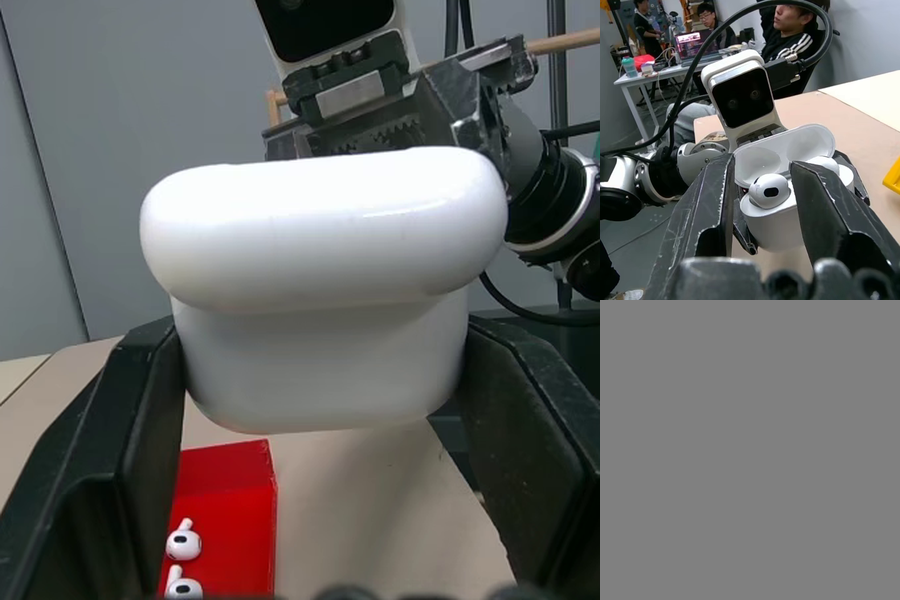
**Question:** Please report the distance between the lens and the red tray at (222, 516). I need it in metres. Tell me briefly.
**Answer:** Depth: 0.302 metres.

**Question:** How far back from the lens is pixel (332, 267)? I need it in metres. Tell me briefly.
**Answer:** Close to 0.071 metres.

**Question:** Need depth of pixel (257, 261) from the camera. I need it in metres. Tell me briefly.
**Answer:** 0.071 metres.

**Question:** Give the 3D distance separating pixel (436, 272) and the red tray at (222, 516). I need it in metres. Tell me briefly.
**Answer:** It comes to 0.273 metres.

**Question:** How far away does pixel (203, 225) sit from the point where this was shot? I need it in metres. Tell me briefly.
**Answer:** Approximately 0.070 metres.

